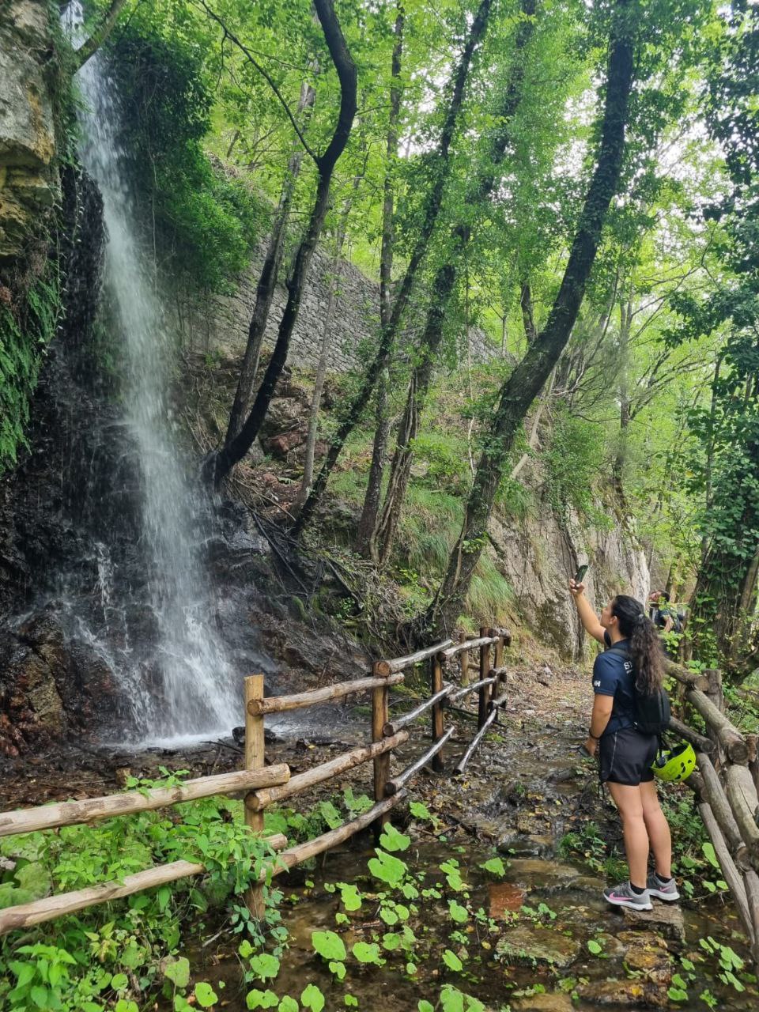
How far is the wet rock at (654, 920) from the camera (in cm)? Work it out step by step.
Edge pixels: (623, 913), (684, 925)
Physical span ≈ 35.0 cm
Span in pixels = √((684 − 623)² + (925 − 913)²) = 62 px
Focal length ≈ 630 px
Distance = focal length × physical span ÷ span in pixels = 630 × 35.0 ÷ 62 = 355.6 cm
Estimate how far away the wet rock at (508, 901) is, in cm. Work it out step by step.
Edge pixels: (504, 882), (504, 920)
Physical span ≈ 22.4 cm
Span in pixels = 920 − 882 = 38 px
Distance = focal length × physical span ÷ span in pixels = 630 × 22.4 ÷ 38 = 371.4 cm
